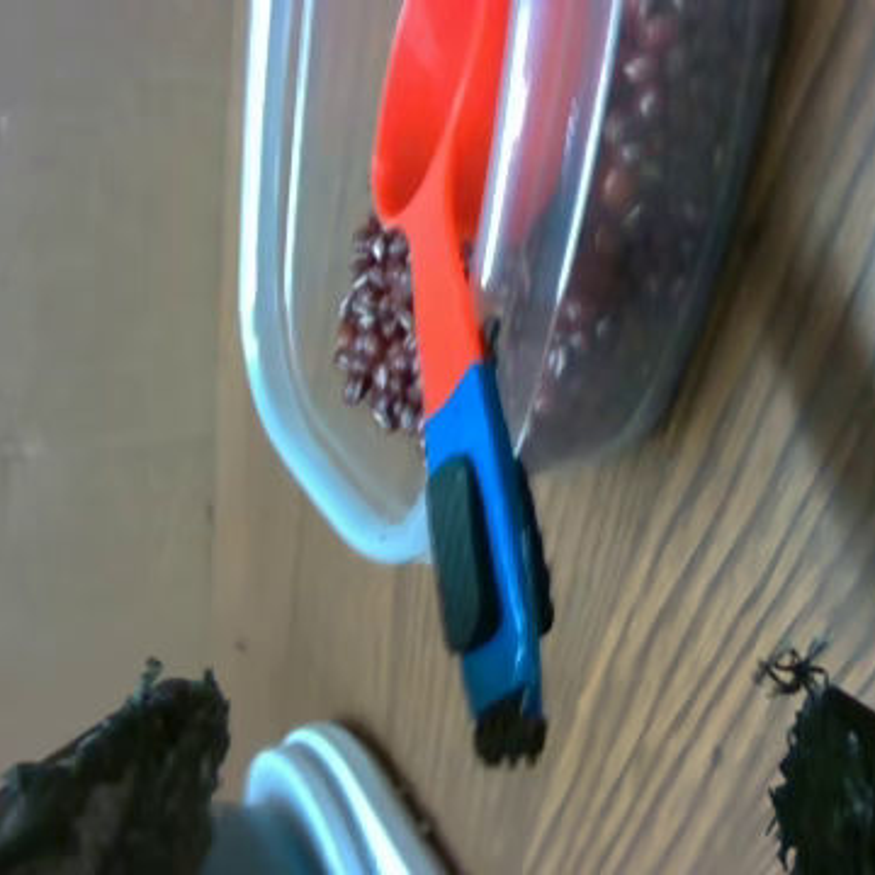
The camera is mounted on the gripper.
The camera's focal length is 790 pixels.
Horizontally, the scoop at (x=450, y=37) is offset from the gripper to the left.
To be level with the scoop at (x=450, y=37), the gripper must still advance 4.9 inches.
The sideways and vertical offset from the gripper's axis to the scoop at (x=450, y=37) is 0.6 inches to the left and 3.1 inches up.
